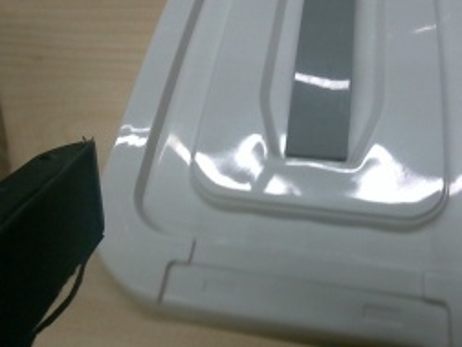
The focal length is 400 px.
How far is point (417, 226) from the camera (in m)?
0.144
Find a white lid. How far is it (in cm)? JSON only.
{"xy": [332, 248], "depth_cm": 14.3}
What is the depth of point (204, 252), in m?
0.143
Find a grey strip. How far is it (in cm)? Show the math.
Position in the image: (319, 116)
Edge pixels: (298, 53), (351, 57)
Span in the image = √((351 - 298)² + (57 - 53)²) = 53 px
Physical span ≈ 2.4 cm
Distance = focal length × physical span / span in the image = 400 × 2.4 / 53 = 18.1 cm
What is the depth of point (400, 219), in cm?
14.4
